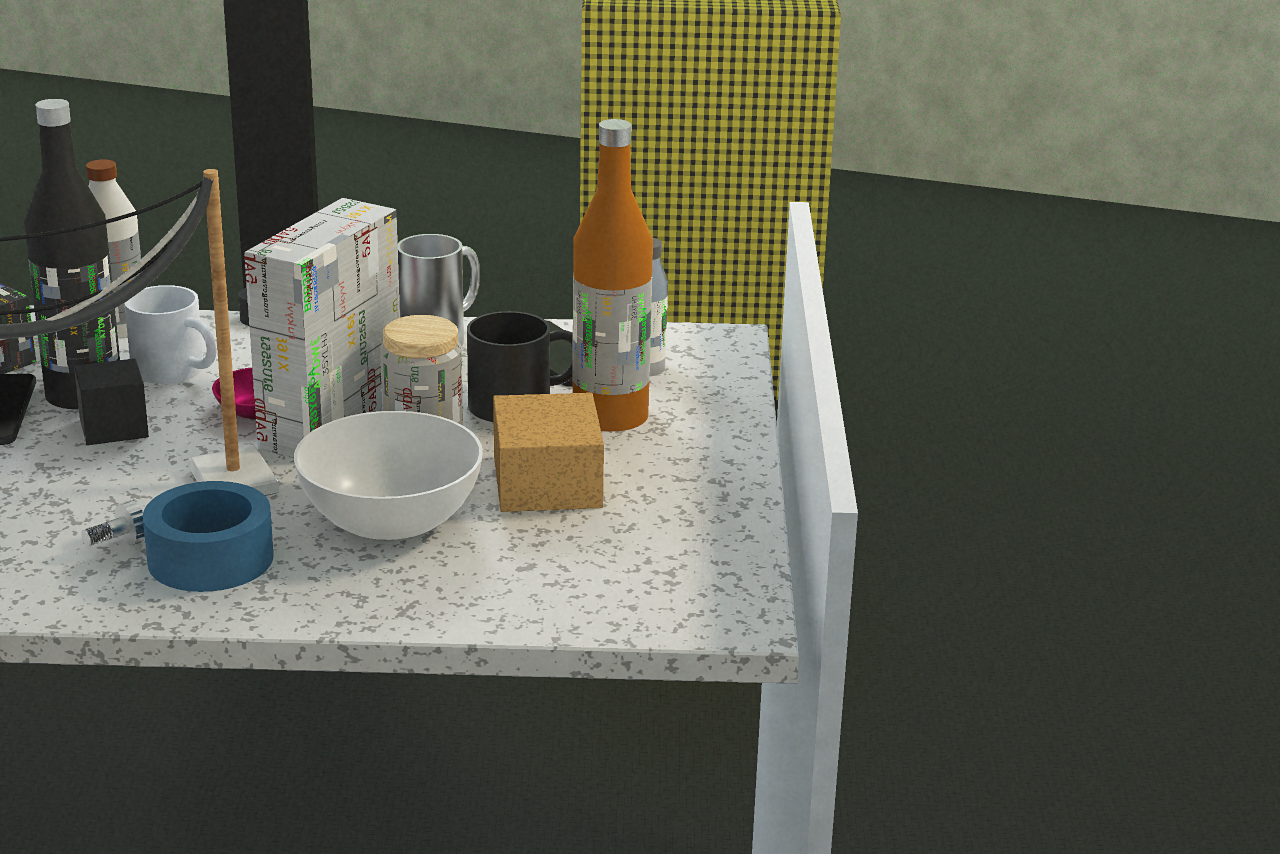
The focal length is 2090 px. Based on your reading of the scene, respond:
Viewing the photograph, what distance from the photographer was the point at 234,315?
7.426ft

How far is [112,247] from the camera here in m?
2.160

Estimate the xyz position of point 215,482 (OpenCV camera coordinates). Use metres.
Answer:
(-0.372, 0.049, 1.830)

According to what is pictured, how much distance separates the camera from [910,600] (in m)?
3.215

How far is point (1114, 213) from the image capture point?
471.1 centimetres

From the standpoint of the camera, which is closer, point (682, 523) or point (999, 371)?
point (682, 523)

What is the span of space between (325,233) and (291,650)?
17.16 inches

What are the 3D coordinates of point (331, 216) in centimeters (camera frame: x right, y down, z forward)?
(-29.3, -20.0, 198.0)

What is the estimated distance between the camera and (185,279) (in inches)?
167.82

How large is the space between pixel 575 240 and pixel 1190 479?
1918 mm

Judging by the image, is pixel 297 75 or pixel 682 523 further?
pixel 297 75

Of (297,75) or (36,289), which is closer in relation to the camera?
(36,289)

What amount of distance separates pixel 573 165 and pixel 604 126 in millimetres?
3008

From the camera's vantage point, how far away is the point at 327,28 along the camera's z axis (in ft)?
16.914

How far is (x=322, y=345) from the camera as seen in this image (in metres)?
1.937

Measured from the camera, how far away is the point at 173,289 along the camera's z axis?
2.139m

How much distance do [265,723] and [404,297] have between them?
946 millimetres

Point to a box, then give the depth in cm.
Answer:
(320, 319), 192.4 cm
